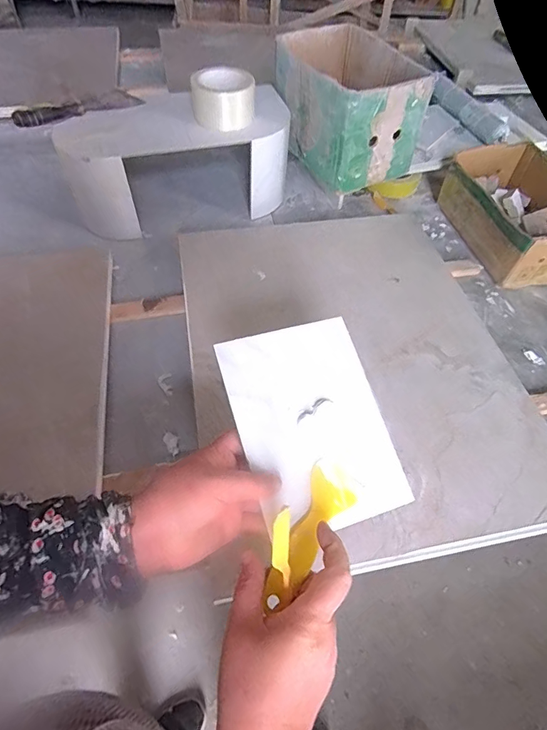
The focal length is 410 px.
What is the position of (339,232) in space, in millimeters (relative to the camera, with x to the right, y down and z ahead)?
(115, -230, 719)

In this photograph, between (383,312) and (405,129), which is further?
(405,129)

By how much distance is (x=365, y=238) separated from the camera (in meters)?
0.713

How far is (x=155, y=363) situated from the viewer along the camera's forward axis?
591mm

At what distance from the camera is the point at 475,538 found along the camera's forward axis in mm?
435

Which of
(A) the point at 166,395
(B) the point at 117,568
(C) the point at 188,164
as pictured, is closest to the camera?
(B) the point at 117,568

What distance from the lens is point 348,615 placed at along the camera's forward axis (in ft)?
3.643

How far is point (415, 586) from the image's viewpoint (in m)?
1.151

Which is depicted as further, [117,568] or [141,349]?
[141,349]

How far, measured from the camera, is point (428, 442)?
0.495 meters

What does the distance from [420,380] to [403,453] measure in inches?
4.44

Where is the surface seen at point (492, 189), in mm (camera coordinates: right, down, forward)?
(407, -326, 767)

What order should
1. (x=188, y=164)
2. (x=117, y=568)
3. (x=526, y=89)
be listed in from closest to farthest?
1. (x=117, y=568)
2. (x=188, y=164)
3. (x=526, y=89)

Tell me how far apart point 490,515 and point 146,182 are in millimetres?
822

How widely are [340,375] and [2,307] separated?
0.511m

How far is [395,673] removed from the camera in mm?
1068

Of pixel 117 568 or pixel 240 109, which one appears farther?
pixel 240 109

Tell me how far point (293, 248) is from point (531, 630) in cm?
121.3

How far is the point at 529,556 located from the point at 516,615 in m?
0.164

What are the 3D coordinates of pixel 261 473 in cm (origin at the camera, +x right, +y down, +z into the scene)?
(-1.0, 9.1, 34.6)

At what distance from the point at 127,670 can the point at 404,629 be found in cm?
74.0

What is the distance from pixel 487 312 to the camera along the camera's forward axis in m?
0.671

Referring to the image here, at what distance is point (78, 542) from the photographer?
28.3 centimetres
